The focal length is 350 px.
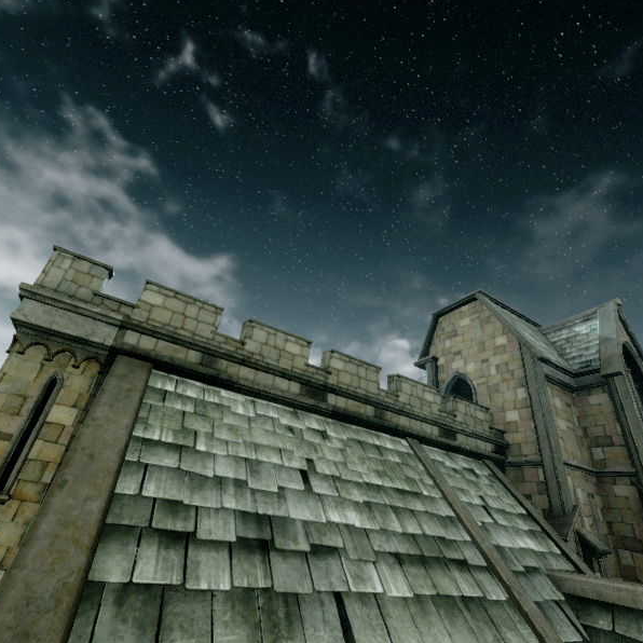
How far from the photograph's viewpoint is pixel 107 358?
819cm

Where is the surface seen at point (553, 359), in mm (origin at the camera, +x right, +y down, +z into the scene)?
(10396, 1765, 15715)

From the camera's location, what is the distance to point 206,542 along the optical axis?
5476 mm

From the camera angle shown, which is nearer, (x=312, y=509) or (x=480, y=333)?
(x=312, y=509)

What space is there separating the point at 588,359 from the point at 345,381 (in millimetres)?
12258

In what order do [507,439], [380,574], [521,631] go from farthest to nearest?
[507,439], [521,631], [380,574]

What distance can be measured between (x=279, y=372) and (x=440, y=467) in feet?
21.1

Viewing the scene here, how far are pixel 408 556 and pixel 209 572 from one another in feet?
14.5

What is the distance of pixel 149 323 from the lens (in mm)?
8841

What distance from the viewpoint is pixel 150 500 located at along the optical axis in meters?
5.62

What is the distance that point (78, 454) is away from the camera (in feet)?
18.1

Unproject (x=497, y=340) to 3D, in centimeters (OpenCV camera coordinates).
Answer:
(856, 97, 1701)

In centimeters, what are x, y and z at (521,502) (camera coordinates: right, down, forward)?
(697, 635, 1216)

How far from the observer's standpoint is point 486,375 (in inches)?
663

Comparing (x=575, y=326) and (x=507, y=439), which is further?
(x=575, y=326)

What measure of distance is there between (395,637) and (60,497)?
569 centimetres

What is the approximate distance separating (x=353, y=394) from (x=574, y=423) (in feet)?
34.9

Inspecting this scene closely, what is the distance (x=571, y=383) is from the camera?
51.5 feet

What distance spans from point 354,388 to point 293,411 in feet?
7.92

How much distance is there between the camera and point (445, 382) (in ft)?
61.6

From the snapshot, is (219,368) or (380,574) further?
(219,368)

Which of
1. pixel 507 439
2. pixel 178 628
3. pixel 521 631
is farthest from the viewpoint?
pixel 507 439

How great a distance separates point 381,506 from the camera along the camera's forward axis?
8.40 meters
